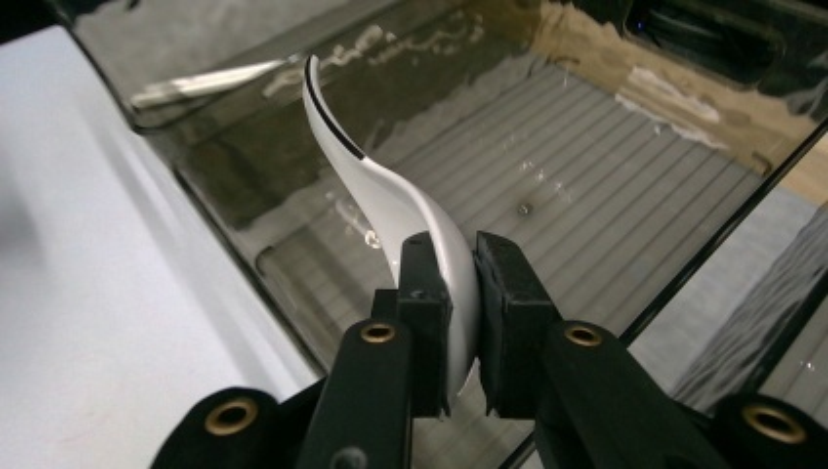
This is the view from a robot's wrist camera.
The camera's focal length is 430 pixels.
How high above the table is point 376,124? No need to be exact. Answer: Approx. 0.02 meters.
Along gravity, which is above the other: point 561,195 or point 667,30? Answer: Point 667,30.
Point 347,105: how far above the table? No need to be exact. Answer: Approx. 0.04 meters.
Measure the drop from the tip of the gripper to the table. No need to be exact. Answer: Approx. 0.09 meters.
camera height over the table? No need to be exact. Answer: Approx. 0.19 meters.
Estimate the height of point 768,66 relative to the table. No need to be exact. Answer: Approx. 0.04 meters.
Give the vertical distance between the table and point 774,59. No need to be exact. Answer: Approx. 0.05 meters.
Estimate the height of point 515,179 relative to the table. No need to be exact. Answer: Approx. 0.00 meters.
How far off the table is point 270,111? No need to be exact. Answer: Approx. 0.06 meters.
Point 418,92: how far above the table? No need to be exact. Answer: Approx. 0.03 meters.
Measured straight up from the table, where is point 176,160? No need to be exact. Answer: Approx. 0.06 meters.
